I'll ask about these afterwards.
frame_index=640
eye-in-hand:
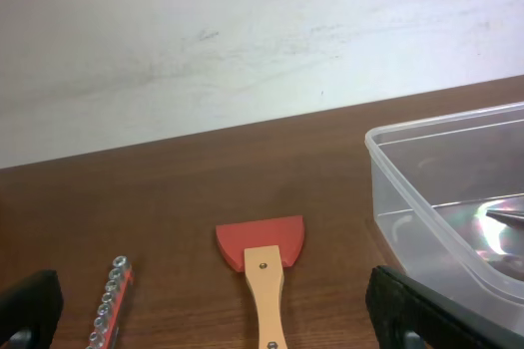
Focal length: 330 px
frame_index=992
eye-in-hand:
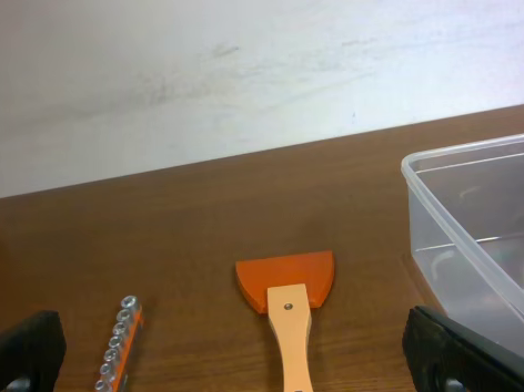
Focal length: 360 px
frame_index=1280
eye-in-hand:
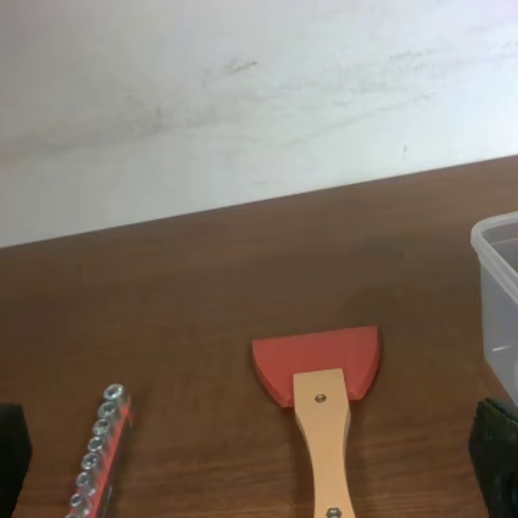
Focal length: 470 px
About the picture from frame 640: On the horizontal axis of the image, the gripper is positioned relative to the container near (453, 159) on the left.
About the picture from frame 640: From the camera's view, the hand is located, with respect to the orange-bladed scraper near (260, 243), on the left.
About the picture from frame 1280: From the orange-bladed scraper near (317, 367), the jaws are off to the left as seen in the photo.
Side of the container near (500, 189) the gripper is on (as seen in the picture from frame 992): left
